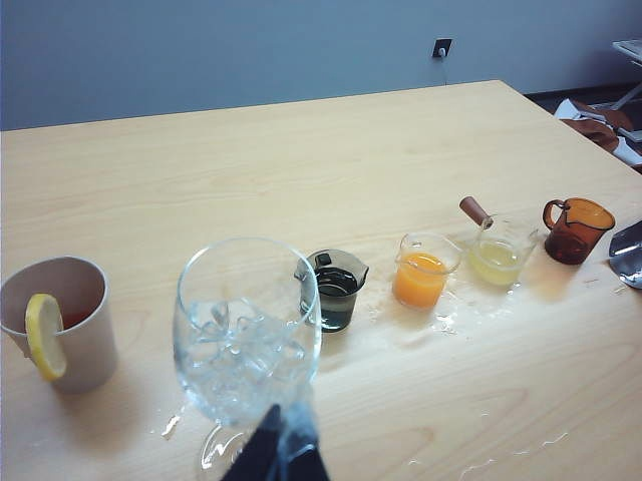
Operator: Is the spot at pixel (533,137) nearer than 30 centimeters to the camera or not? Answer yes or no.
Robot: No.
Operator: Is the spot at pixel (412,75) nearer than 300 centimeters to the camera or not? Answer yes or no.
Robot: Yes.
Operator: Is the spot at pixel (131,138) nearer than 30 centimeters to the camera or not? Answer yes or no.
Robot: No.
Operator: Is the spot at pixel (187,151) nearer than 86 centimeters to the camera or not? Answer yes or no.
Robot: Yes.
